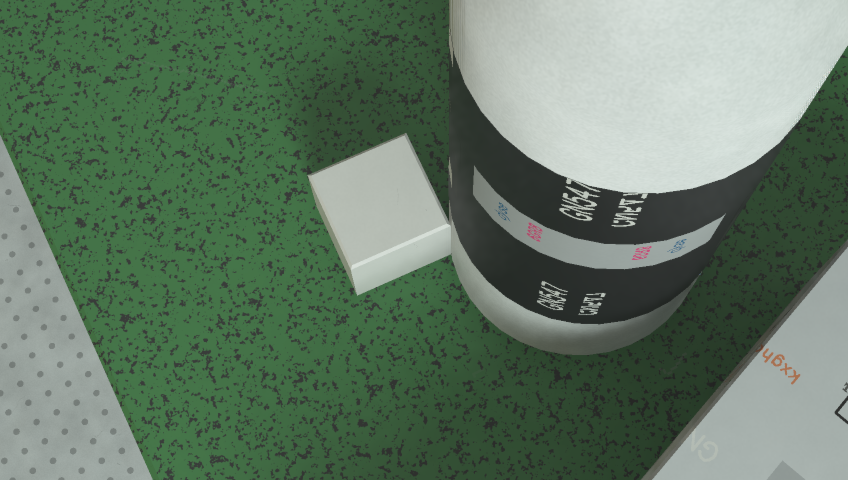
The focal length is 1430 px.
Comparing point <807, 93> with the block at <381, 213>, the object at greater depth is the block at <381, 213>.
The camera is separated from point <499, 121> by 10.8 in.
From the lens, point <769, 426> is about 13.5 in away.
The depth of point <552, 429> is 16.3 in.
